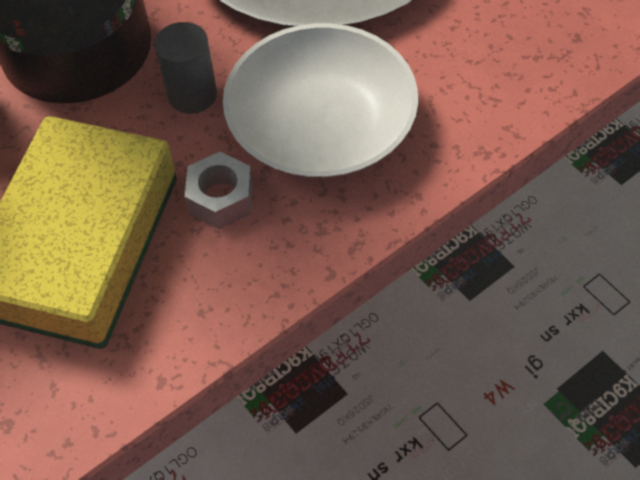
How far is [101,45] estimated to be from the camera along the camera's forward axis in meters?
0.525

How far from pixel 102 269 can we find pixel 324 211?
0.119 meters

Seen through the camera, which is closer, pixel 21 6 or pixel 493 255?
pixel 21 6

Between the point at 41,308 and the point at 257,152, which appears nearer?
the point at 41,308

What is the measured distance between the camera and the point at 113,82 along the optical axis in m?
0.551

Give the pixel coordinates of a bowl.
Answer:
[320,100]

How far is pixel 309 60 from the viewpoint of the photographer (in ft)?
1.809

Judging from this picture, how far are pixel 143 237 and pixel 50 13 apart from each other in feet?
0.397

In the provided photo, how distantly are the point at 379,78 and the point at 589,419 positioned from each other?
0.733 meters

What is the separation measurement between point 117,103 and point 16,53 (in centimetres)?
6.0

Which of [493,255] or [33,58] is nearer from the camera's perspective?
[33,58]

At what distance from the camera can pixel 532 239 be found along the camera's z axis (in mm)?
1277

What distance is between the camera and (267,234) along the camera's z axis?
0.505 m

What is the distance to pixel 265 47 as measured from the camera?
1.776 ft

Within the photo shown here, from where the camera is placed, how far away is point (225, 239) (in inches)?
19.83

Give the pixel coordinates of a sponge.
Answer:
[79,228]

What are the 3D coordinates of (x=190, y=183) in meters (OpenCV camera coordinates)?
(-0.066, -0.029, 0.501)

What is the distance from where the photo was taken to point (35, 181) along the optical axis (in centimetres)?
48.5

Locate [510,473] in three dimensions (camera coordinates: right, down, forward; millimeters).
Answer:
(216, 264, 1120)
